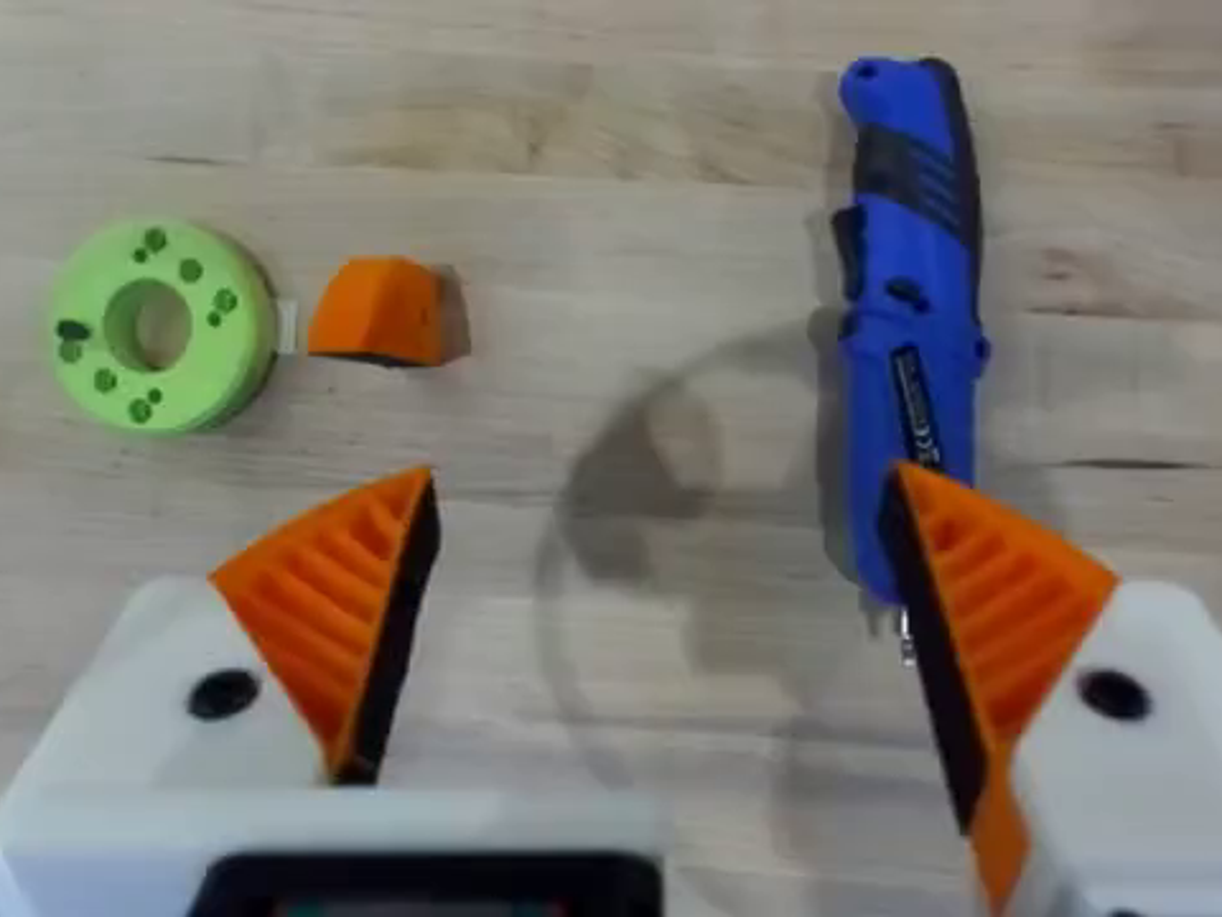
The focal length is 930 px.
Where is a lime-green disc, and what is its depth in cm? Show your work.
Pixel: (143, 253)
Edges: (49, 326), (273, 326)
Size in pixels = 273 - 49 = 224 px
Actual size ≈ 9.0 cm
Depth = focal length × actual size / size in pixels = 930 × 9.0 / 224 = 37.4 cm
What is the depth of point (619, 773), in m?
0.390
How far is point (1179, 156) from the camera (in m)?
0.368
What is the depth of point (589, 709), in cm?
39.0
